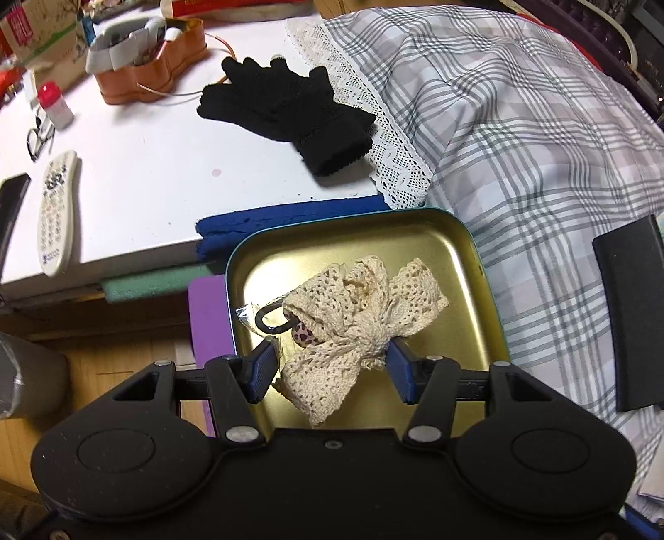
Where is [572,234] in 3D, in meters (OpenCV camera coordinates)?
(0.206, -0.032, 0.209)

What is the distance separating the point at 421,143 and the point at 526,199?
120 mm

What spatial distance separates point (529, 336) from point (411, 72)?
0.993 ft

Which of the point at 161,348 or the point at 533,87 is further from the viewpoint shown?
the point at 161,348

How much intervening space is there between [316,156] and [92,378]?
558mm

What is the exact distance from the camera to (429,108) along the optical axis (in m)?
0.278

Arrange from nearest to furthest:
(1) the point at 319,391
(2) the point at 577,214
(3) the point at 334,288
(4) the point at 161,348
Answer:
1. (1) the point at 319,391
2. (3) the point at 334,288
3. (2) the point at 577,214
4. (4) the point at 161,348

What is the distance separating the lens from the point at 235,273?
0.224m

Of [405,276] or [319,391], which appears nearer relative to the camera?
[319,391]

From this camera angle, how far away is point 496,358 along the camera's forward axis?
0.732 feet

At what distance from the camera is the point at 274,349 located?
136 millimetres

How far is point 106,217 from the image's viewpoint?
0.254 meters

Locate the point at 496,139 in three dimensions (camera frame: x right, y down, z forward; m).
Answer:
(0.151, -0.123, 0.243)

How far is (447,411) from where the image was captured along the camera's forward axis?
0.067 m

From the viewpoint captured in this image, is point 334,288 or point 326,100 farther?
point 326,100

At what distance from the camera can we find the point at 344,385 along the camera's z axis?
0.136 metres

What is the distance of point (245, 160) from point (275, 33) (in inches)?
11.56

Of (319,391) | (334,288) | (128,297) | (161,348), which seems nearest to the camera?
(319,391)

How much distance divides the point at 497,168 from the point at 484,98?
7.9 cm

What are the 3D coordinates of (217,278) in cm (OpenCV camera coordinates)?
(-9.2, 0.6, 23.2)

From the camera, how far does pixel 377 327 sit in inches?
5.87

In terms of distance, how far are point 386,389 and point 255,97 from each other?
1.051 feet

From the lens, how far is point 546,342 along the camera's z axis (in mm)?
199
